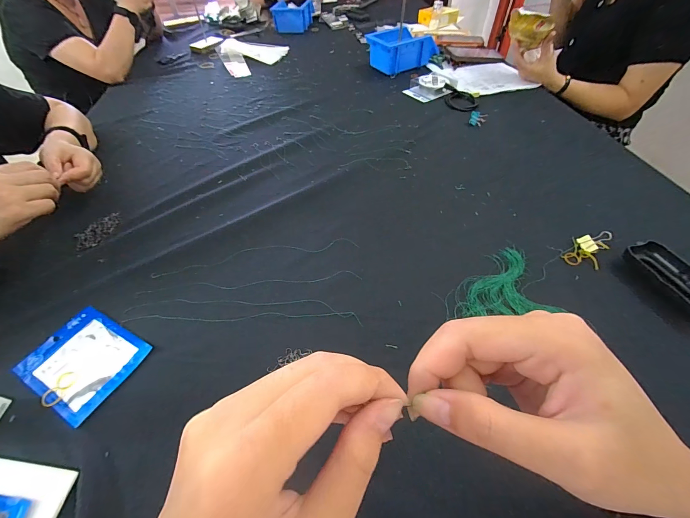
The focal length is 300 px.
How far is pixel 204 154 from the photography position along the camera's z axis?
0.63 m

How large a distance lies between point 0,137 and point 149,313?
0.55 meters

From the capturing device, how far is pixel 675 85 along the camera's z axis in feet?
3.20

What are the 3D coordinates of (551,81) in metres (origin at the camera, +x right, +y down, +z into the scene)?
(0.506, -0.435, 0.725)

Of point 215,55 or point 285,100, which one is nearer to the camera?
point 285,100

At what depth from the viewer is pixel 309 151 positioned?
61.0 centimetres

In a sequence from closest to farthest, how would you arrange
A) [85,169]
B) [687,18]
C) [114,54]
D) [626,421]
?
[626,421]
[85,169]
[687,18]
[114,54]

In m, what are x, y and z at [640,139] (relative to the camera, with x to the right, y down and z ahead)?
(1.079, -0.435, 1.081)

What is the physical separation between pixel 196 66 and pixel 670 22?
122.3cm

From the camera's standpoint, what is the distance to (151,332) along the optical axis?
0.37 m

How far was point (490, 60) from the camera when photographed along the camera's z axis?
2.772ft

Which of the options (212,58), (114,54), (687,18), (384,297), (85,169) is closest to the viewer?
(384,297)

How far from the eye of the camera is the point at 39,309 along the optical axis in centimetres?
42.0

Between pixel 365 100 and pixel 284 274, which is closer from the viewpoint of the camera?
pixel 284 274

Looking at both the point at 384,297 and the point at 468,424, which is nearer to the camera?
the point at 468,424

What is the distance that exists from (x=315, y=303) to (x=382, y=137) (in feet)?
1.32

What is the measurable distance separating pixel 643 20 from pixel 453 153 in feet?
1.89

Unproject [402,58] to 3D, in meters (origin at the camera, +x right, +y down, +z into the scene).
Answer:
(0.157, -0.547, 0.809)

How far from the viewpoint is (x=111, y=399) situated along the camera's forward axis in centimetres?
32.2

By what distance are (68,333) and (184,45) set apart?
3.710 ft

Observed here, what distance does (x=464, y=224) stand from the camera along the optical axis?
47.1 centimetres

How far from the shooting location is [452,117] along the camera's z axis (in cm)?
67.3

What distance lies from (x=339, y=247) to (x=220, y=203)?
9.34 inches
